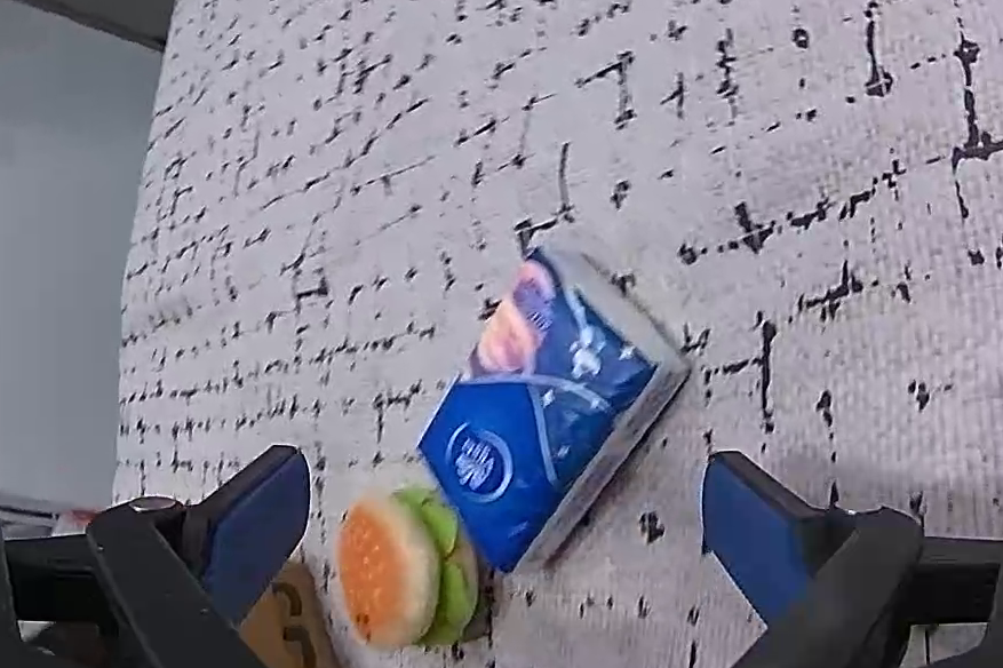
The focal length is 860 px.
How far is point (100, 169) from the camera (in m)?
1.481
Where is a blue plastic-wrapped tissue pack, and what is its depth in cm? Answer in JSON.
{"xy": [568, 378], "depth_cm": 20.0}
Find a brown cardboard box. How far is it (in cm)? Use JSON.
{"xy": [289, 635], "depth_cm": 28.7}
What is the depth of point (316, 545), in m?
0.316
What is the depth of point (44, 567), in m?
0.080
